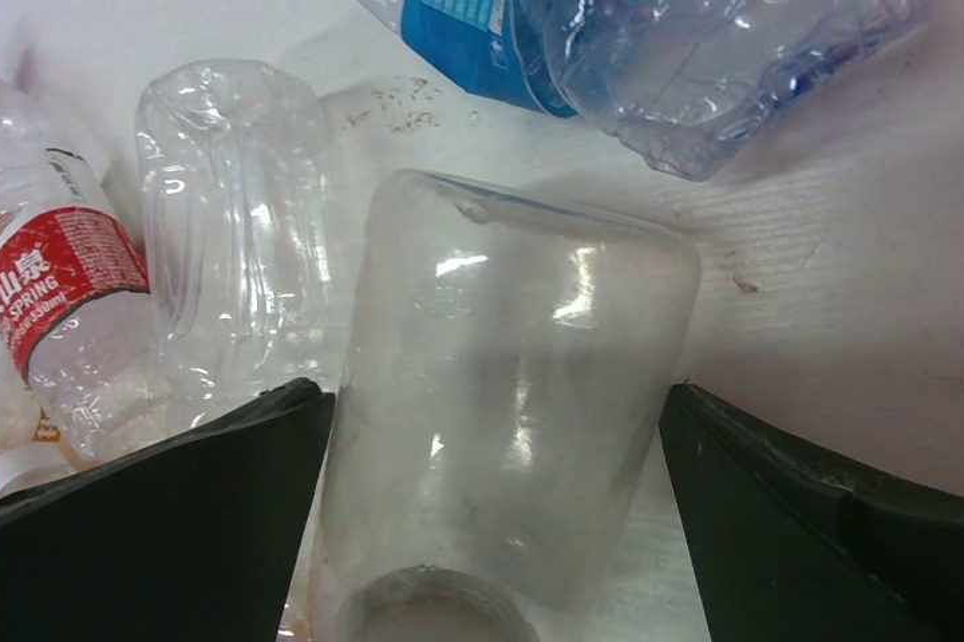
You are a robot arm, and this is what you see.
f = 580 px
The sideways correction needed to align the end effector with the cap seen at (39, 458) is 21.1 cm left.
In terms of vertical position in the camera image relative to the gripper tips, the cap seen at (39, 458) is further down.
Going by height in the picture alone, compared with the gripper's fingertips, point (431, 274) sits higher.
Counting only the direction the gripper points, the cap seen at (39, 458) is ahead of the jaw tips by 3.9 cm.
